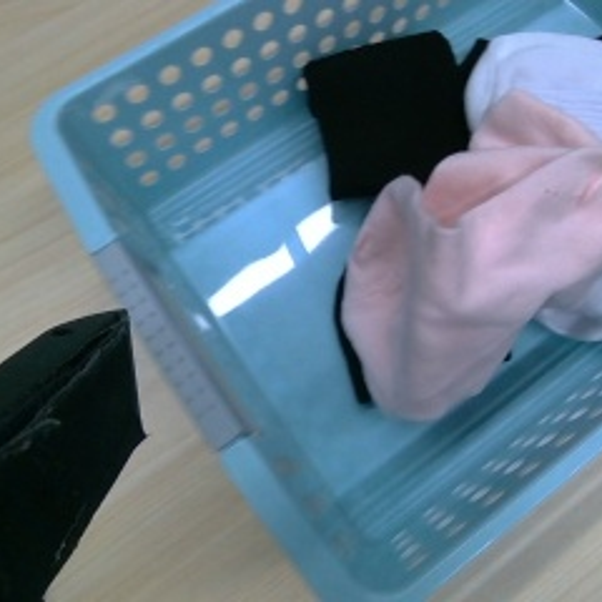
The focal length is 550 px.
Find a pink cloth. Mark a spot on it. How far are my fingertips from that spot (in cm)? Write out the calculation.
Where the fingertips would meet: at (397, 337), depth ≈ 11.4 cm
Pink cloth: at (533, 211), depth ≈ 19.2 cm
Forward = object depth − fingertip depth = 19.2 − 11.4 = 7.8 cm
Right of the fingertips ≈ 5.5 cm
Down from the fingertips ≈ -3.9 cm
Distance = √(forward² + right² + down²) = √(7.8² + 5.5² + (-3.9)²) = 10.3 cm
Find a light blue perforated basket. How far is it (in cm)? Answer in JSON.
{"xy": [179, 149], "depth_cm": 25.4}
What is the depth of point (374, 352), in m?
0.222
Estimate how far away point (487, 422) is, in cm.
24.1
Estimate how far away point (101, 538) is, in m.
0.232
